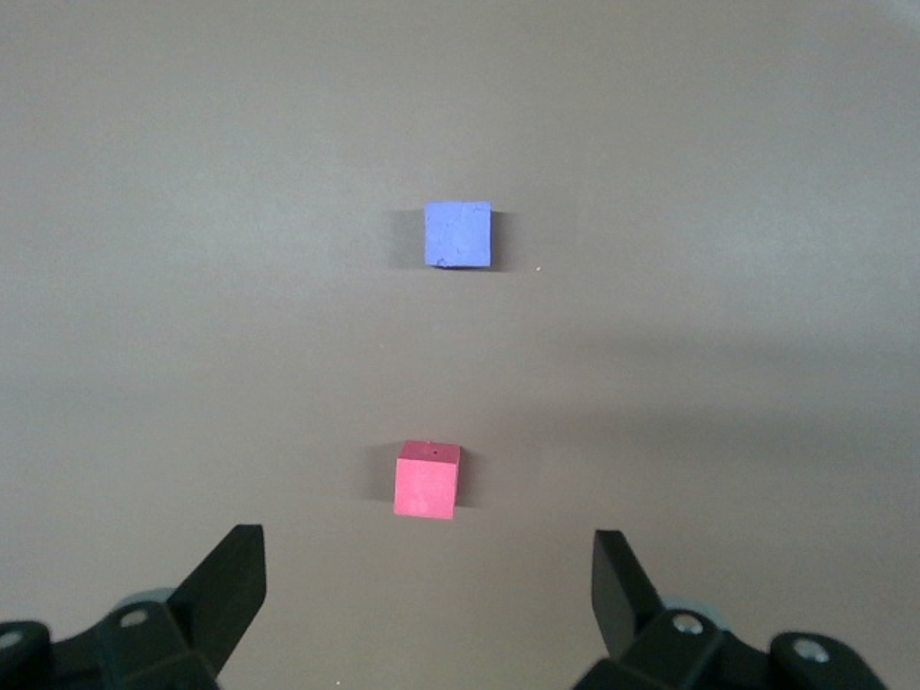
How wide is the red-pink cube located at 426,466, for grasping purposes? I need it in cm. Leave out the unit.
6.0

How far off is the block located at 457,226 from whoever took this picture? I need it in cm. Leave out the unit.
52.1

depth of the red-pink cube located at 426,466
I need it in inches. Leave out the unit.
21.7

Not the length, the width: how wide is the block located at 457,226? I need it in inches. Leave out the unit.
2.4

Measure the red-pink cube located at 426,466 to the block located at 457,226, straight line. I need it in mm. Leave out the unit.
235

